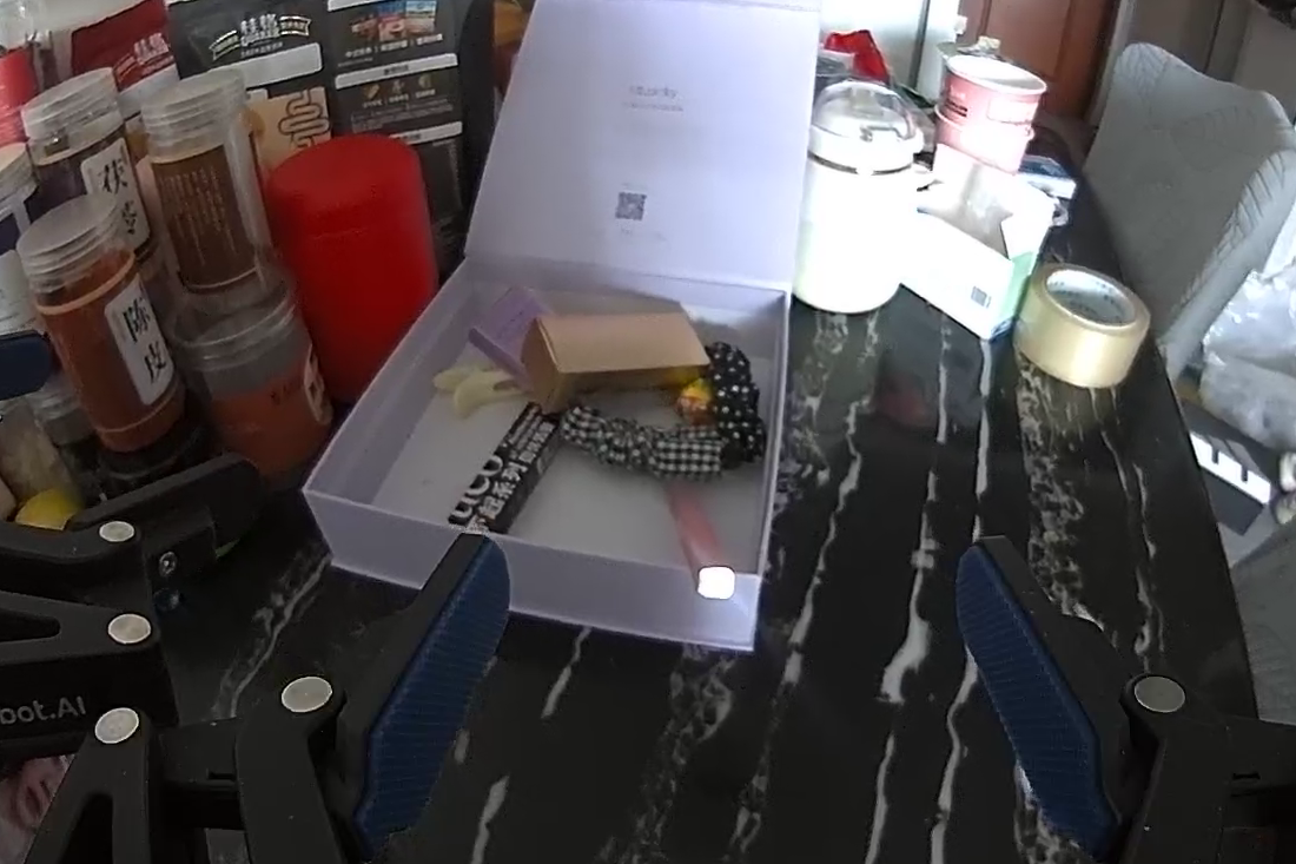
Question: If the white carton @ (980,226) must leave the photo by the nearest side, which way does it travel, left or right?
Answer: right

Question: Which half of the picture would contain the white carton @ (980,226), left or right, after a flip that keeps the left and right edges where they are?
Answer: right

